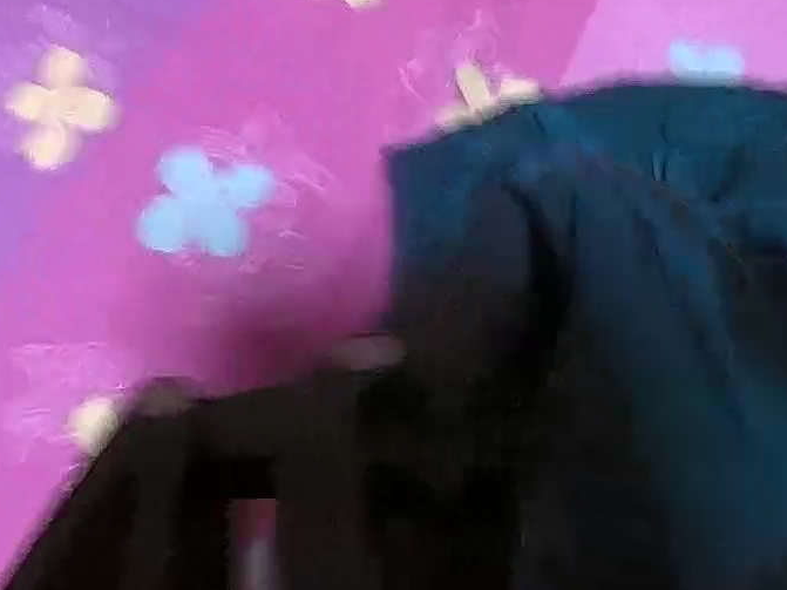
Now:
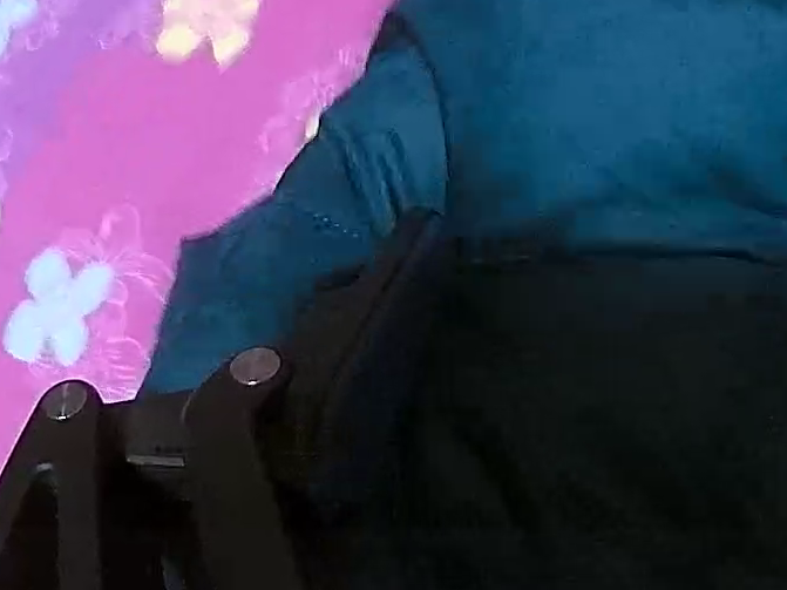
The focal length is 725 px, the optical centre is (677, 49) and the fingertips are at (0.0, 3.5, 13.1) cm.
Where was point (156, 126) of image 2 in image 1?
[292, 49]
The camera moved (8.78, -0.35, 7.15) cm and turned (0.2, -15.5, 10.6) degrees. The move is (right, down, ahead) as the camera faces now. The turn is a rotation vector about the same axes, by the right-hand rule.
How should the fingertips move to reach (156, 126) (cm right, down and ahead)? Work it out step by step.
Same point in image 1: (292, 49)
Lens distortion: too large to triangulate
Depth ≈ 16.8 cm
Right of the camera ≈ -15.0 cm
Down from the camera ≈ 2.2 cm
From the fingertips = (right, down, depth) − fingertips = (-15.0, 2.2, 16.8) − (0.0, 3.5, 13.1) = (-15.0, -1.3, 3.7) cm
Is that point where the fingertips would close? no
